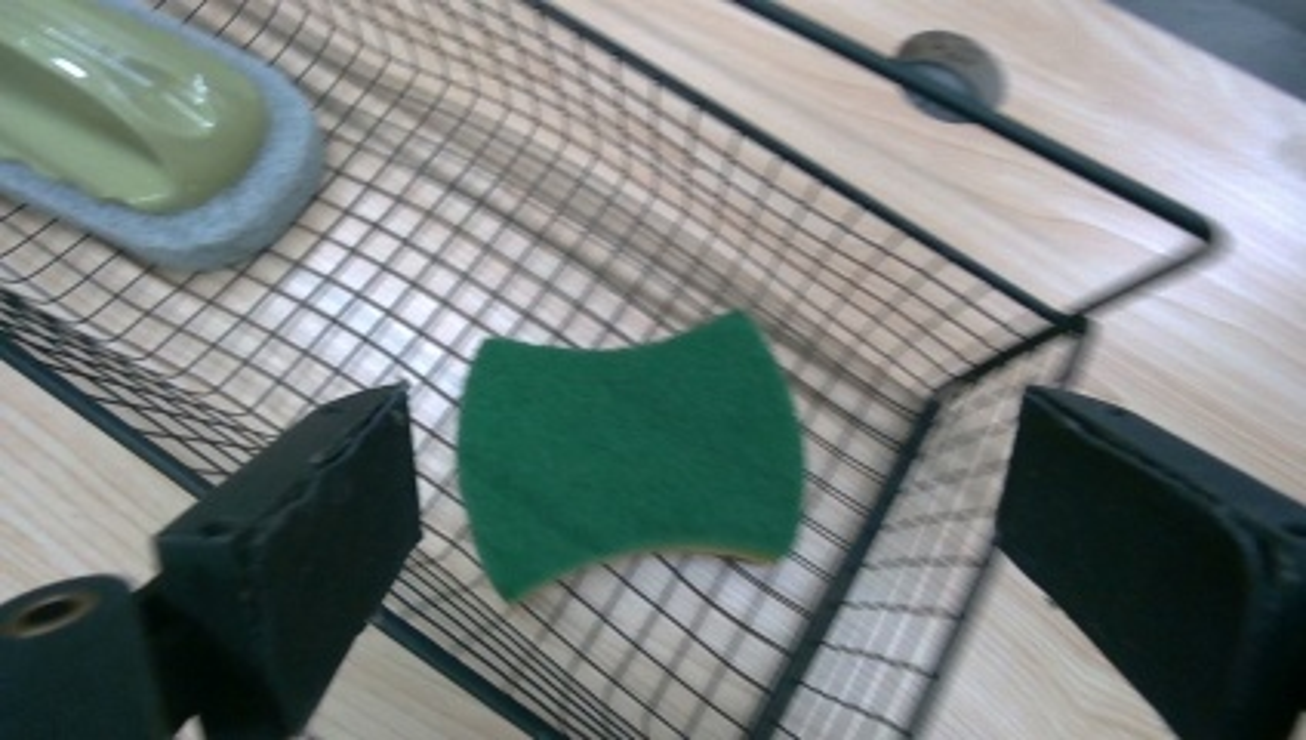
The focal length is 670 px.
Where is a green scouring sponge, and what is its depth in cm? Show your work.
Pixel: (632, 451)
Edges: (461, 475), (799, 424)
Size in pixels = √((799 − 461)² + (475 − 424)²) = 342 px
Physical size ≈ 10.3 cm
Depth = focal length × physical size / size in pixels = 670 × 10.3 / 342 = 20.2 cm
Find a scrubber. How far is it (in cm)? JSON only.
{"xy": [146, 131], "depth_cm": 20.2}
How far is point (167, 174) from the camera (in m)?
0.207
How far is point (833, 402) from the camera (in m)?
0.231
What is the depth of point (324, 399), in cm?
21.9
